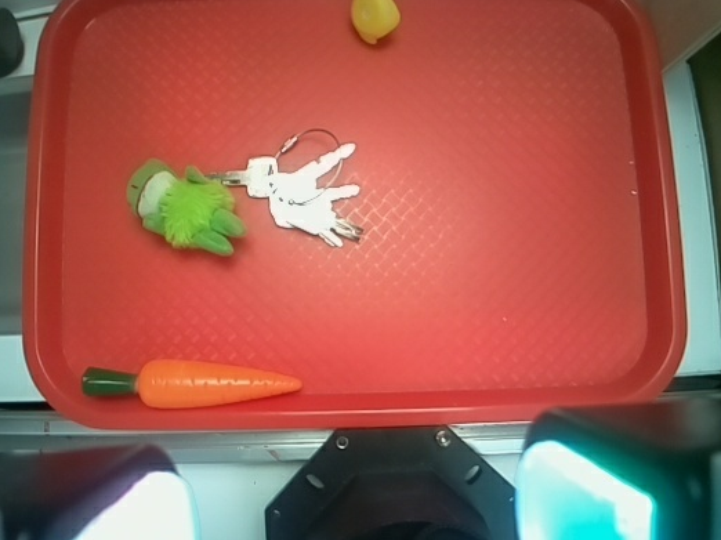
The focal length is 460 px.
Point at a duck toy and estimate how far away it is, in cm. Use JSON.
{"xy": [373, 13], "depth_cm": 28.0}
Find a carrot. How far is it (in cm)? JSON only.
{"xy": [196, 381], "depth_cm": 26.3}
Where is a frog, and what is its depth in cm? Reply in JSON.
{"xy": [184, 207], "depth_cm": 25.4}
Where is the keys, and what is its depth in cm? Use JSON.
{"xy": [307, 199], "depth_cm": 28.7}
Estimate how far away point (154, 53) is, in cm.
29.1
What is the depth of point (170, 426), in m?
0.269
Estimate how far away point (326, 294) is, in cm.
28.6
